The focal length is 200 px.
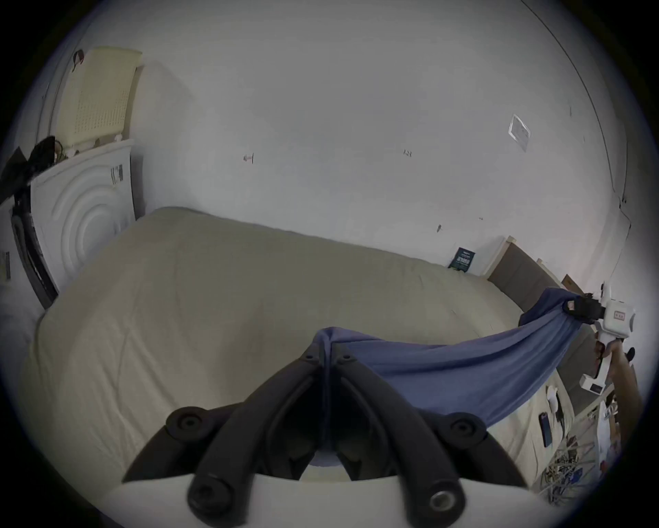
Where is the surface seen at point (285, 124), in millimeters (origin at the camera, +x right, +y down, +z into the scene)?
(-172, -541, 615)

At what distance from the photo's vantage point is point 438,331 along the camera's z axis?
52.3 centimetres

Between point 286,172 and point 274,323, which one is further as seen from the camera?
point 286,172

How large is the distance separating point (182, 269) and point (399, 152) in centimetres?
89.3

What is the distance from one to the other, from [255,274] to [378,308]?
1.193 ft

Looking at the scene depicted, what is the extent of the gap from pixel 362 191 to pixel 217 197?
646 mm

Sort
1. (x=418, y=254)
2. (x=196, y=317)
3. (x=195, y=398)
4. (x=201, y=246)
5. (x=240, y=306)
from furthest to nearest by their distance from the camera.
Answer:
(x=418, y=254), (x=201, y=246), (x=240, y=306), (x=196, y=317), (x=195, y=398)

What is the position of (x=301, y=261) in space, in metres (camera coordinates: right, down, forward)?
(-0.095, -0.010, 0.636)

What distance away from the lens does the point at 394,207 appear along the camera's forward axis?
0.844 metres

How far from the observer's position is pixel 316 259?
2.235 ft

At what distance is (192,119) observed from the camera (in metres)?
0.530

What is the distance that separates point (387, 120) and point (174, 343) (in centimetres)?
96.6

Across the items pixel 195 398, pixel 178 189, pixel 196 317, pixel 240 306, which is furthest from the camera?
pixel 178 189

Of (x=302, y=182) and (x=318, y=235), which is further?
(x=318, y=235)

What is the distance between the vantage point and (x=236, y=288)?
453 millimetres

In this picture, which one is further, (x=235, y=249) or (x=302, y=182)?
(x=302, y=182)

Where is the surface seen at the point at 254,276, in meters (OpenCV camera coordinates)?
(-0.209, 0.031, 0.510)

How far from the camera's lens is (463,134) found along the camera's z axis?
2.100 feet

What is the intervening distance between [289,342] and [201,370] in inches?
7.24

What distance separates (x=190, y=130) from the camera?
1.833 ft

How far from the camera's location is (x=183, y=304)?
1.159ft

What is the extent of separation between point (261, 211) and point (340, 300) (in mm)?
545

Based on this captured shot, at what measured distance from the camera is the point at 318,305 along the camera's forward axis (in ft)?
1.608
